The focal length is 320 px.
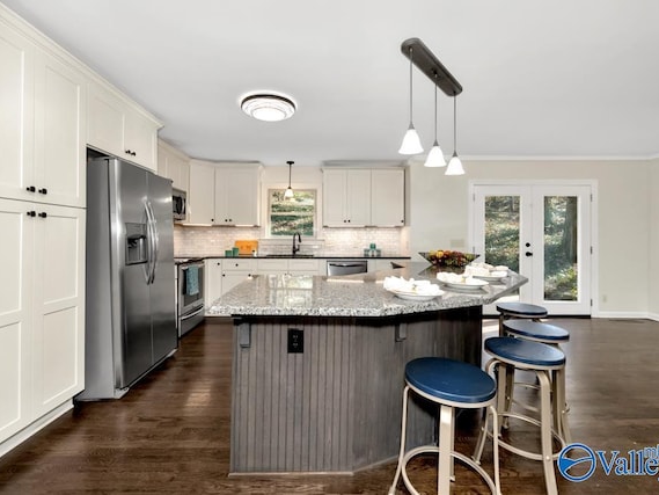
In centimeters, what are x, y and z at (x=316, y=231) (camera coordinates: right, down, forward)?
(-21, -27, 533)

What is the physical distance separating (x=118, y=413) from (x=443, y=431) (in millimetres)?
2131

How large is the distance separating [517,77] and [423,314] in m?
1.92

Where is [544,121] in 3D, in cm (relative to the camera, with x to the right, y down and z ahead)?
(218, -128, 318)

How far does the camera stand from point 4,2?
1631 millimetres

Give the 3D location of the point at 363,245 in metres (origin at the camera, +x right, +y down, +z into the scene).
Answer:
(0.57, -0.04, 5.32)

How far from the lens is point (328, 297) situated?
1.58 m

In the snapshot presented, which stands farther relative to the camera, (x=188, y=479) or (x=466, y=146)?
(x=466, y=146)

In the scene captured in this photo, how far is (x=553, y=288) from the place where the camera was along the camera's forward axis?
4638 mm

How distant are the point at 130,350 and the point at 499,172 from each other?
4917mm

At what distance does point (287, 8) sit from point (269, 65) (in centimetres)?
58

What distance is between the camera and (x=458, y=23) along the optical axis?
1.74 m

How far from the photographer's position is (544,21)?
172 cm

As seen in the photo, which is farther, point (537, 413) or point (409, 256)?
point (409, 256)

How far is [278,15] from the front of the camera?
1.70m

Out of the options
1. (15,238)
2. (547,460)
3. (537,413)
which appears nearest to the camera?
(547,460)

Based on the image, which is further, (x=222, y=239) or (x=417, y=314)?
(x=222, y=239)

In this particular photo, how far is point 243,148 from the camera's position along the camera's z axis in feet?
13.8

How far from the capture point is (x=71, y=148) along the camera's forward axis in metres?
2.09

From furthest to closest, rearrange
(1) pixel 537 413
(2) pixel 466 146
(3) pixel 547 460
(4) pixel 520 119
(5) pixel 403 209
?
(5) pixel 403 209 > (2) pixel 466 146 > (4) pixel 520 119 > (1) pixel 537 413 > (3) pixel 547 460

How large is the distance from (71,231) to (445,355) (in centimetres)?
253

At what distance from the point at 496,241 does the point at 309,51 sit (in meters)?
3.87

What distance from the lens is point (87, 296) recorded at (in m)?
2.27
